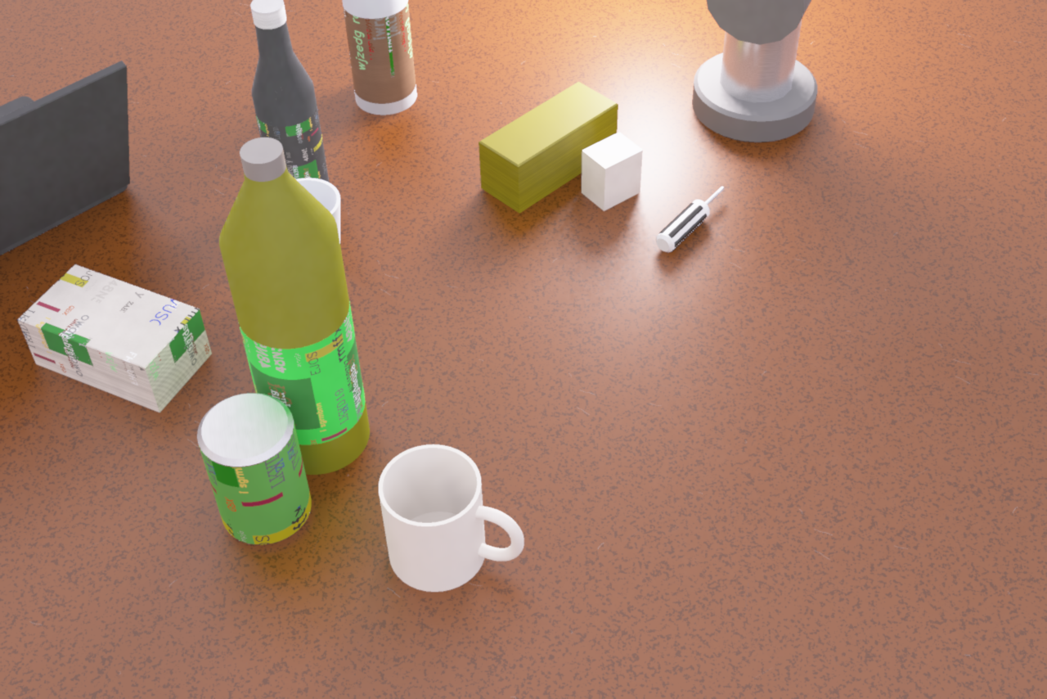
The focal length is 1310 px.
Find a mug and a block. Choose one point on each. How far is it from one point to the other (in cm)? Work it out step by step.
Mug: at (433, 498), depth ≈ 106.8 cm
Block: at (545, 146), depth ≈ 131.9 cm
Difference in the image plane ≈ 34.0 cm
Depth difference = 131.9 - 106.8 = 25.1 cm
Total distance = √(difference in the image plane² + depth difference²) = √(34.0² + 25.1²) = 42.3 cm
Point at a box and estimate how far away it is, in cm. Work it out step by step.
Location: (116, 337)
Opposite edges: (34, 303), (198, 368)
Size in pixels = √((198 - 34)² + (368 - 303)²) = 176 px
True size ≈ 15.6 cm
Distance from the camera = focal length × true size / size in pixels = 1310 × 15.6 / 176 = 116.1 cm
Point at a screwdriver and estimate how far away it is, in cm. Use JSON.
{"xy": [684, 223], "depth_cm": 129.6}
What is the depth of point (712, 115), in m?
1.416
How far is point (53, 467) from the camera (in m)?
1.126
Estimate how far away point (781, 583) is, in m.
1.032
